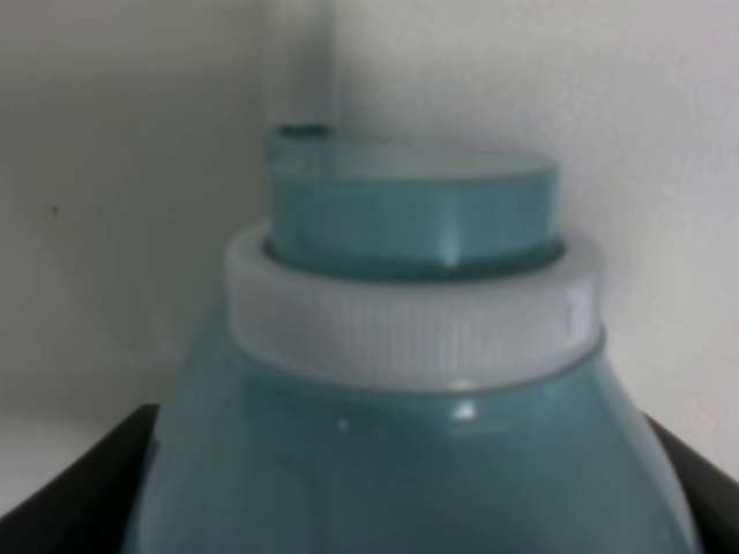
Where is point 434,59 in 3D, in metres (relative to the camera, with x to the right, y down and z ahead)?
(0.012, -0.038, 0.118)

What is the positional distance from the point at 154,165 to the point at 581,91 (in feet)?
0.245

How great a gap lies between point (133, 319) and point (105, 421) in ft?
0.070

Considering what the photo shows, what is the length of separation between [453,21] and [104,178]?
65 mm

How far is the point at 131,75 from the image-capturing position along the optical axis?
11.6 centimetres

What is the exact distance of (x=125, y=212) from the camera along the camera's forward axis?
0.400 feet

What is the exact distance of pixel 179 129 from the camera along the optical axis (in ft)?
0.389

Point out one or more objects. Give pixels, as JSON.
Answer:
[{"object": "sharpener", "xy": [405, 345]}]

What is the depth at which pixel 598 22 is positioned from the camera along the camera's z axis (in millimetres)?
118

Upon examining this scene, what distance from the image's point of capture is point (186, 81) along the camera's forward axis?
11.6cm

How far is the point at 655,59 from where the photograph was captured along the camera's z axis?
0.393ft

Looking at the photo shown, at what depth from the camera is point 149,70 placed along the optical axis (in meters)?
0.116

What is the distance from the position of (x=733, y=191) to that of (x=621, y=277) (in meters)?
0.024

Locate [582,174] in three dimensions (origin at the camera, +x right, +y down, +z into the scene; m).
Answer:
(0.039, -0.019, 0.125)

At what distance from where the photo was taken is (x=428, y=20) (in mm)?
117
